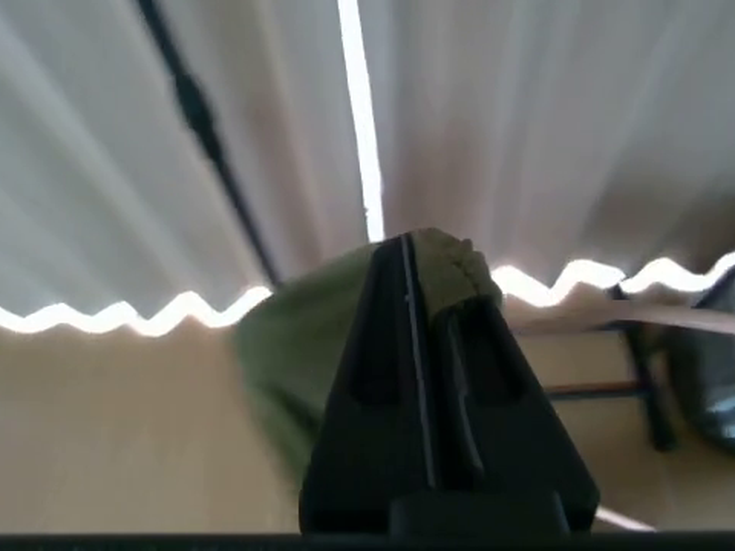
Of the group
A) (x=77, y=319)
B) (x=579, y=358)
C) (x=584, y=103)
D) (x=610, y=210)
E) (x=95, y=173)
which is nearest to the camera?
(x=584, y=103)

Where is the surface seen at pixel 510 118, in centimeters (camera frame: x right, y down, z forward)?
(21.4, -23.6, 75.0)

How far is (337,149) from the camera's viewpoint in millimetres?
793

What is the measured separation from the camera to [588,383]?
44.48 inches

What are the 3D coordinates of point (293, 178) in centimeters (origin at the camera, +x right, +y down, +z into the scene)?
(-13.3, -17.7, 91.2)

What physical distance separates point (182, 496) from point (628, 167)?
3.699 feet

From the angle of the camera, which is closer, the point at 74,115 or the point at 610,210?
the point at 74,115

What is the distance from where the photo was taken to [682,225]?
1.015m

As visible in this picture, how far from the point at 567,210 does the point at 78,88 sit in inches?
32.24

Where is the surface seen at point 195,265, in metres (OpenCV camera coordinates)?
(-0.372, -0.023, 1.099)

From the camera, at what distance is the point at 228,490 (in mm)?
1112

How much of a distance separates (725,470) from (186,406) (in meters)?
1.189

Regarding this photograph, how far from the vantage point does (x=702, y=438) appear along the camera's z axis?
103.3 centimetres

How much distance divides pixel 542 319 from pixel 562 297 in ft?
0.256

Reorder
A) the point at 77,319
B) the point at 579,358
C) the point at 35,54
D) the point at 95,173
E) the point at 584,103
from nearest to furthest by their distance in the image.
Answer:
the point at 35,54 < the point at 584,103 < the point at 95,173 < the point at 579,358 < the point at 77,319

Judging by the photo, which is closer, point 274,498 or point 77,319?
point 274,498

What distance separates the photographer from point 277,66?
71.5 cm

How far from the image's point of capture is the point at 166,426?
119.5 centimetres

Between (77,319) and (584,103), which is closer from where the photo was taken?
(584,103)

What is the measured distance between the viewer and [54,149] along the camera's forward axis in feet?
2.674

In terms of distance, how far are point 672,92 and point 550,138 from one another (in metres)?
0.182

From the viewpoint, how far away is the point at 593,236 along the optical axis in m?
1.067

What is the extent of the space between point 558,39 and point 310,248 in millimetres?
637
